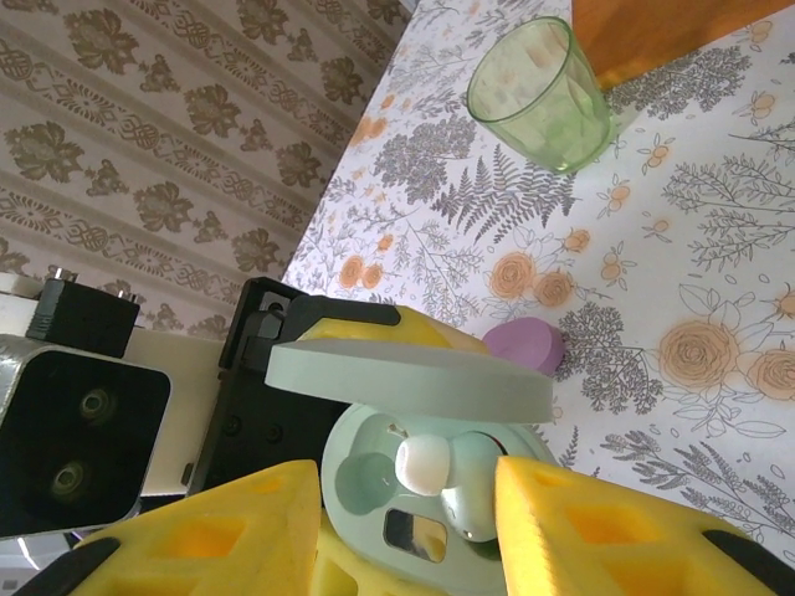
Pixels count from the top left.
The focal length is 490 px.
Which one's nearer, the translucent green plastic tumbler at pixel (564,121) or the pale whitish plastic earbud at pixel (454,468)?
the pale whitish plastic earbud
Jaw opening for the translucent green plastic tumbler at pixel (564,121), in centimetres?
around 7.7 cm
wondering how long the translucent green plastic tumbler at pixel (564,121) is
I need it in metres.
around 0.112 m
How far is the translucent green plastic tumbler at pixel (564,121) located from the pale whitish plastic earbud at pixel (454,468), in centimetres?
around 29.2 cm
